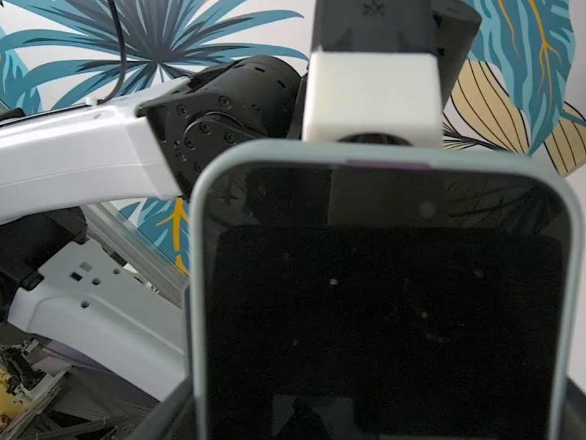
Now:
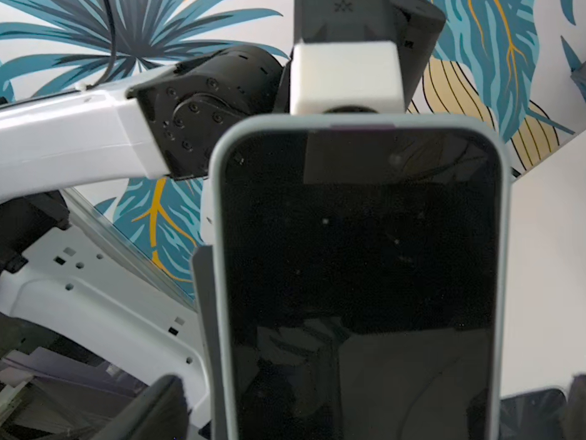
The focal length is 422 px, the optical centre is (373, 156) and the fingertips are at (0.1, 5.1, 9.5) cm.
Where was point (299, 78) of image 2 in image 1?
[314, 96]
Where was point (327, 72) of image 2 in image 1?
[348, 89]
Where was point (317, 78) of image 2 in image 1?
[335, 97]
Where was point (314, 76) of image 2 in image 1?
[332, 94]
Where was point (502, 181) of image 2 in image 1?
[571, 244]
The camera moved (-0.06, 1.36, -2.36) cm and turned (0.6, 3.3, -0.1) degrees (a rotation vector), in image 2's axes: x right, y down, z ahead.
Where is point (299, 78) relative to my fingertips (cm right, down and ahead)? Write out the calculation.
In image 1: (314, 96)
Lens distortion: small, but non-square pixels can throw off triangulation
Estimated depth ~ 12.2 cm
Right of the camera ~ -2.2 cm
Down from the camera ~ -2.1 cm
Offset = (right, down, depth) - fingertips = (-2.2, -2.1, 12.2) - (0.1, 5.1, 9.5) = (-2.3, -7.2, 2.7) cm
If I closed now, would that point be between the fingertips? no
